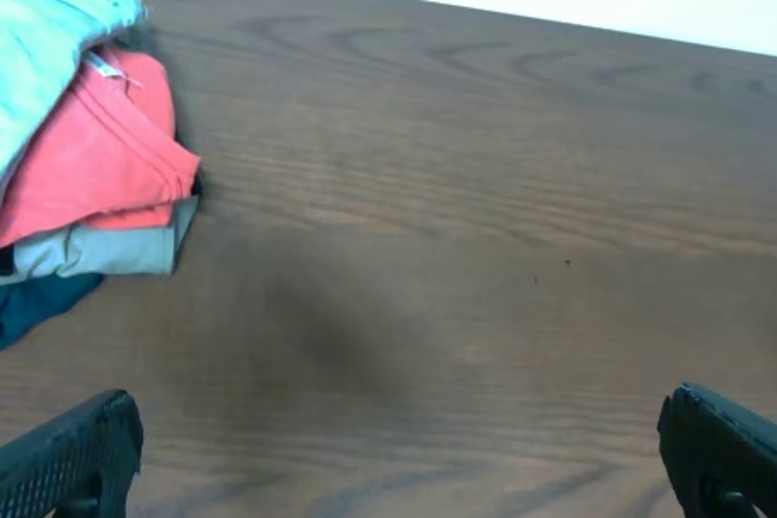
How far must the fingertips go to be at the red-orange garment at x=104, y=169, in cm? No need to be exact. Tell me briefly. It measures 29 cm.
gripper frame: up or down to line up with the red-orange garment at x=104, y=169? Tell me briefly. It's down in the gripper's frame.
